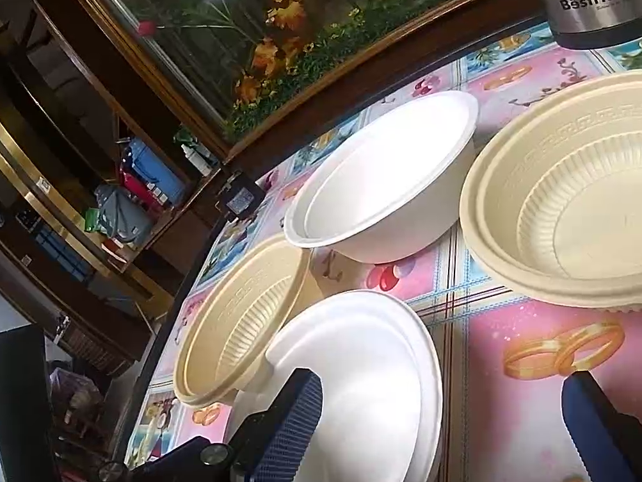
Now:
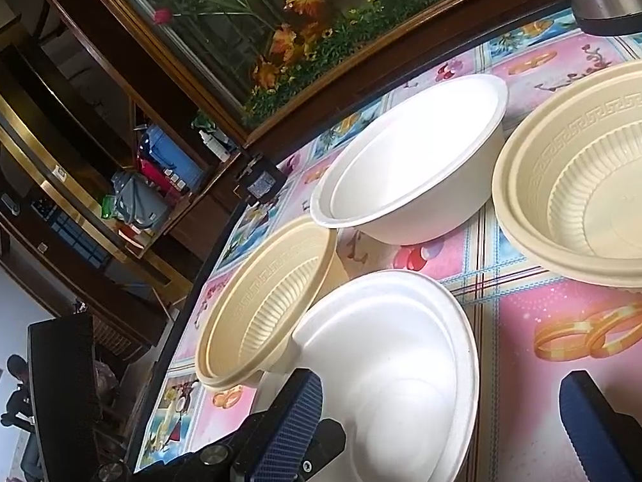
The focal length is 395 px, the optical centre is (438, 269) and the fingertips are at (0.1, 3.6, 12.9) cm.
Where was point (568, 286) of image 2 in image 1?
[536, 306]
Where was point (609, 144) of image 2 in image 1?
[580, 160]
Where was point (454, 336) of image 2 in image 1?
[419, 358]
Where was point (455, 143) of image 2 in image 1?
[426, 161]
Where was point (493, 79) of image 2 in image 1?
[465, 96]
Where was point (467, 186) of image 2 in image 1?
[438, 204]
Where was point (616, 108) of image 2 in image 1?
[588, 123]
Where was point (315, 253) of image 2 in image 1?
[288, 272]
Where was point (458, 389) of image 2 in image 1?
[423, 409]
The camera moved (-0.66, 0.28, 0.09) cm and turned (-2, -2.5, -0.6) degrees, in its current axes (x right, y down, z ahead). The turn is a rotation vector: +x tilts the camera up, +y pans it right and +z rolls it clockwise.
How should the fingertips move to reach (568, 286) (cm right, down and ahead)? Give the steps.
Match in image 1: (536, 306)
Lens distortion: too large to triangulate
Depth ≈ 17.9 cm
Right of the camera ≈ 6.1 cm
Down from the camera ≈ 0.8 cm
Offset = (right, down, depth) − fingertips = (6.1, 0.8, 17.9) − (0.1, 3.6, 12.9) = (6.0, -2.8, 5.0) cm
Between the fingers? no
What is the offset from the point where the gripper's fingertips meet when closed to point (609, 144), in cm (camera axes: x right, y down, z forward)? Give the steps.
Match in image 1: (580, 160)
Lens distortion: too large to triangulate
Depth ≈ 20.3 cm
Right of the camera ≈ 9.7 cm
Down from the camera ≈ -7.2 cm
Offset = (right, down, depth) − fingertips = (9.7, -7.2, 20.3) − (0.1, 3.6, 12.9) = (9.6, -10.8, 7.4) cm
Between the fingers? no
